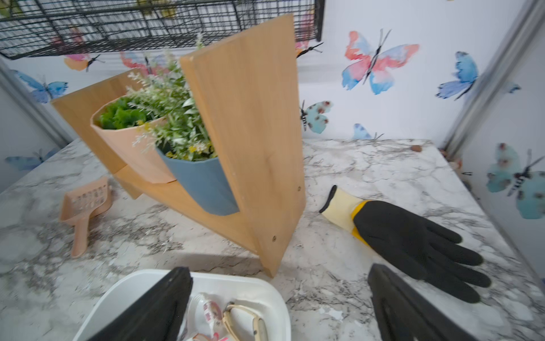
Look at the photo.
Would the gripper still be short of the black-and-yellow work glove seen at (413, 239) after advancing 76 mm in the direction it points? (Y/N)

Y.

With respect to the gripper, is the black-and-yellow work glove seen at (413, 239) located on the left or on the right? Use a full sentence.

In this image, the black-and-yellow work glove seen at (413, 239) sits on the gripper's right.

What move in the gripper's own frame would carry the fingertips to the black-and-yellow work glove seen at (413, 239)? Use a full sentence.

Using the gripper's own axes, the move from the fingertips to the black-and-yellow work glove seen at (413, 239) is 223 mm right, 143 mm down and 167 mm forward.

